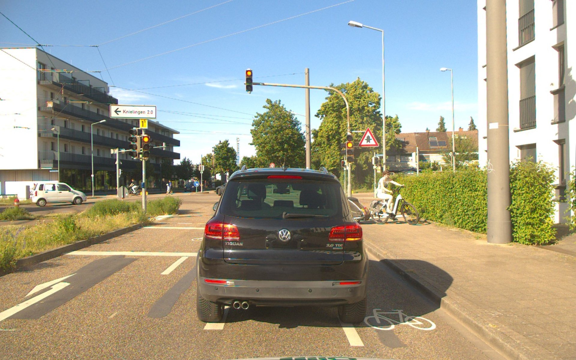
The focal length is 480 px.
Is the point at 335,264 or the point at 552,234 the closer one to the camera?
the point at 335,264

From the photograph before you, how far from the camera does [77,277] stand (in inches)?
299

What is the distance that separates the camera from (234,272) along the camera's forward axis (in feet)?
15.3

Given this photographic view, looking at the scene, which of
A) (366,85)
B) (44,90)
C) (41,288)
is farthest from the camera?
(44,90)

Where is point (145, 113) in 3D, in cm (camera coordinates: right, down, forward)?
(-587, -243, 1928)

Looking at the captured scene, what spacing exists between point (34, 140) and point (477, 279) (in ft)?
192

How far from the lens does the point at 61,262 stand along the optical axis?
899 cm

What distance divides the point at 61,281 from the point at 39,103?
55720 millimetres

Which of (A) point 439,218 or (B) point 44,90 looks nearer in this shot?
(A) point 439,218

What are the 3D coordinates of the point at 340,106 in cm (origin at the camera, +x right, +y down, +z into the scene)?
(497, -707, 5054)

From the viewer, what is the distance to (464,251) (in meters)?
9.67

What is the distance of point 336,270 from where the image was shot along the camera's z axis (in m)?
4.77

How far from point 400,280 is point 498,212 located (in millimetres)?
4284

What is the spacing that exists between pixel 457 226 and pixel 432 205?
2245 millimetres

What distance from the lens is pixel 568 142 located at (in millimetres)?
14591

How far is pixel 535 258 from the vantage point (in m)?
8.67

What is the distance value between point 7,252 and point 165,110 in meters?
11.6

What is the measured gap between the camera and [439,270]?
306 inches

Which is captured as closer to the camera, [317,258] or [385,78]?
[317,258]

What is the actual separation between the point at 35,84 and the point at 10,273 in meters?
55.0

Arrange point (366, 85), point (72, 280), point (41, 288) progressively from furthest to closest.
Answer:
point (366, 85)
point (72, 280)
point (41, 288)

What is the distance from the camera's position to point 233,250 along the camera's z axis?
4711 mm

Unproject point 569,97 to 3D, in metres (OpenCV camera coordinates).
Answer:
(8.33, -2.30, 14.56)
